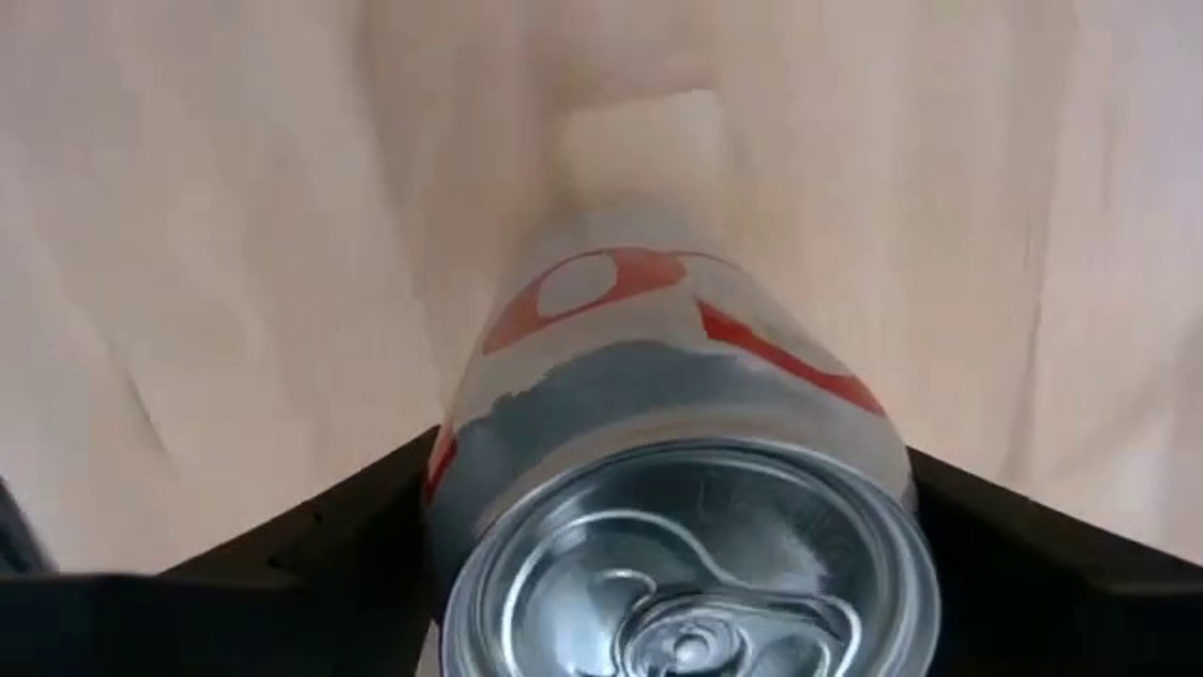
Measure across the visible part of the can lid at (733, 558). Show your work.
Physical span ~ 5.3 cm
Opposite edges: (472, 558), (927, 558)
Apparent span = 927 - 472 = 455 px
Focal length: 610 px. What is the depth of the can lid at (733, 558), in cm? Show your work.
Depth = focal length * physical span / apparent span = 610 * 5.3 / 455 = 7.1 cm
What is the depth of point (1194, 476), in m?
0.201
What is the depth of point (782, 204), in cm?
16.7
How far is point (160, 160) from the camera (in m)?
0.160
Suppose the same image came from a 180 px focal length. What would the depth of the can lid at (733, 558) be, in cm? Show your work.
Depth = focal length * physical span / apparent span = 180 * 5.3 / 455 = 2.1 cm
